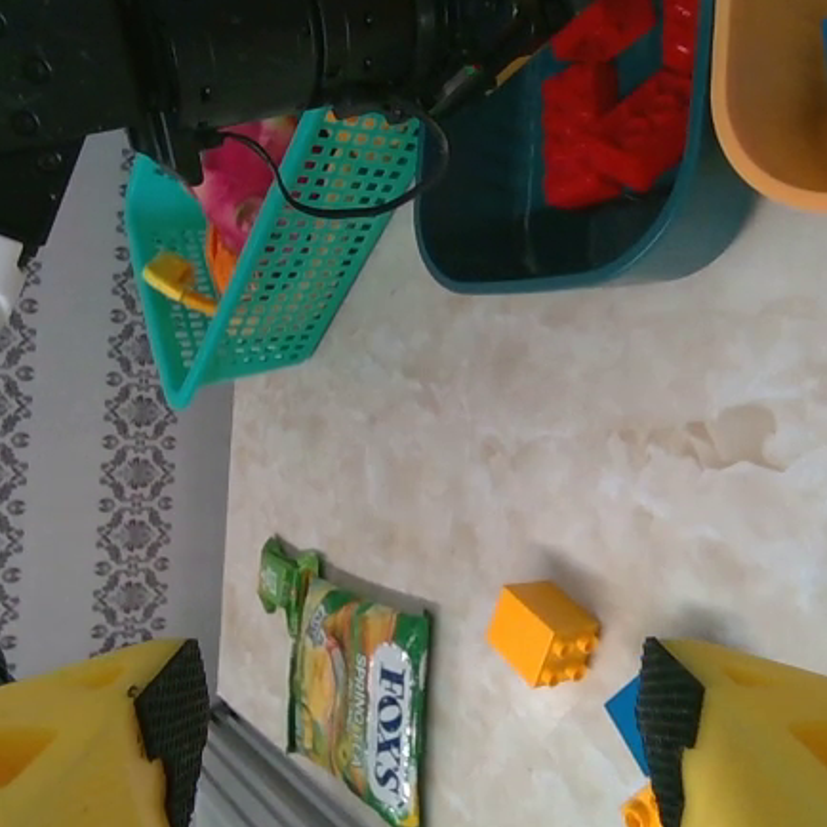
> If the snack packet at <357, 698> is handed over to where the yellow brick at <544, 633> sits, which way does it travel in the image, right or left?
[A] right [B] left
[A]
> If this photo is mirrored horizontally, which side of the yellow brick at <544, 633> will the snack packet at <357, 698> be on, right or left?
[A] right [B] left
[A]
